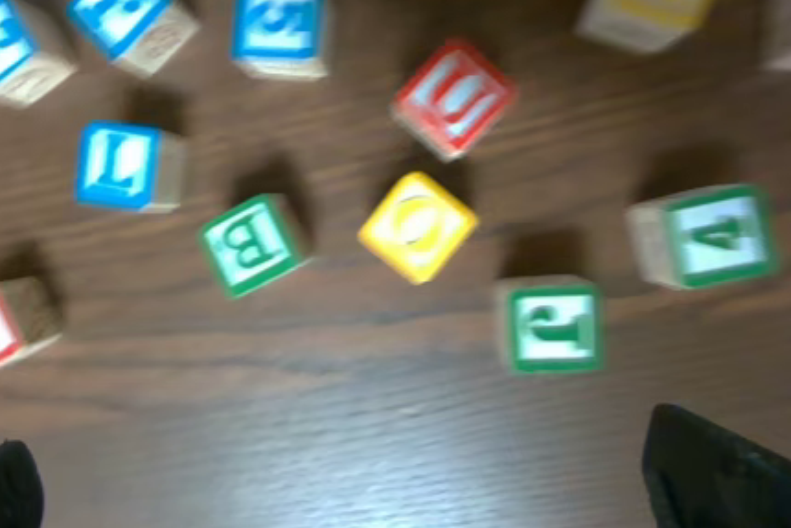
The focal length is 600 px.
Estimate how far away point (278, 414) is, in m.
0.258
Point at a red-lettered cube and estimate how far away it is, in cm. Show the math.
Pixel: (457, 96)
Endpoints: (420, 71), (487, 129)
Size in the image = sqrt((487 - 420)^2 + (129 - 71)^2) = 89 px
Actual size ≈ 3.1 cm
Distance = focal length * actual size / size in the image = 600 * 3.1 / 89 = 20.9 cm
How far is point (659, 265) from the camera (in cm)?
21.5
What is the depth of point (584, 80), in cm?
23.0
